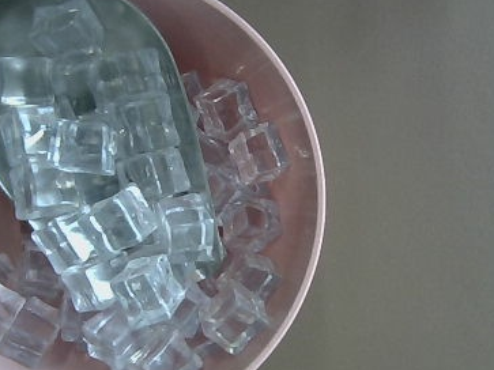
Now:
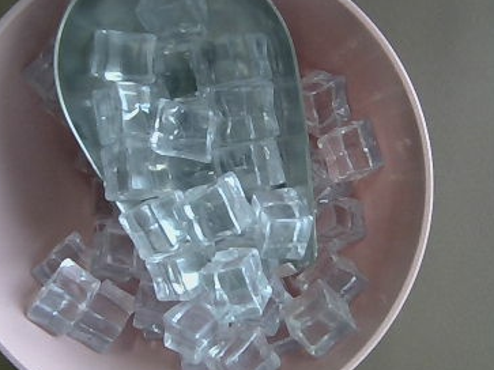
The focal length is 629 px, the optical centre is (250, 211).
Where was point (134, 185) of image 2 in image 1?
[41, 203]
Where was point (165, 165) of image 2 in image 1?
[73, 181]
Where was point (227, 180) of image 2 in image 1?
[130, 190]
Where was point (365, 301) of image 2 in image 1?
[279, 296]
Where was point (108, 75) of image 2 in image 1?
[9, 100]
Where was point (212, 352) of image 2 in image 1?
[134, 358]
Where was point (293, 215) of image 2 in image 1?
[197, 219]
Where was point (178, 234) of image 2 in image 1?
[89, 246]
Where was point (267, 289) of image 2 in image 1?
[180, 292]
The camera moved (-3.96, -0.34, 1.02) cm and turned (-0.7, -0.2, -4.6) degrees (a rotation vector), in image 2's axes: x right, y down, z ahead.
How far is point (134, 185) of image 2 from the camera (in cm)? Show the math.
Same point in image 1: (41, 203)
Lens distortion: small
Corrected for the turn = (41, 203) rotated by (0.7, 0.2, 4.6) degrees = (45, 179)
Shift in x = 45 - 134 = -89 px
Pixels from centre = 45 - 250 = -205 px
Depth = (focal length × move right - pixels from centre × move ahead) / shift = (629 × (-3.96) - (-205) × 1.02) / (-89) = (-2490.84 - (-209.1)) / (-89) = -2281.74 / (-89) = 25.6 cm
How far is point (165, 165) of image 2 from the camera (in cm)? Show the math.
Same point in image 1: (73, 181)
Lens distortion: small
Corrected for the turn = (73, 181) rotated by (0.7, 0.2, 4.6) degrees = (79, 159)
Shift in x = 79 - 165 = -86 px
Pixels from centre = 79 - 250 = -171 px
Depth = (focal length × move right - pixels from centre × move ahead) / shift = (629 × (-3.96) - (-171) × 1.02) / (-86) = (-2490.84 - (-174.42)) / (-86) = -2316.42 / (-86) = 26.9 cm
